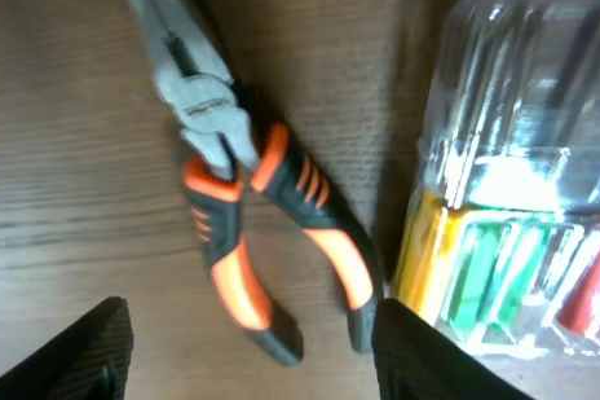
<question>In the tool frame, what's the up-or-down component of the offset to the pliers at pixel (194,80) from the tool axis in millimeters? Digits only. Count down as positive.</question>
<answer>-47</answer>
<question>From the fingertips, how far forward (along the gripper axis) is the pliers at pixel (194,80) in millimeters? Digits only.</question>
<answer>33</answer>
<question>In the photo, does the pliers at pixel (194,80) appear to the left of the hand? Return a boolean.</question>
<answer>true</answer>
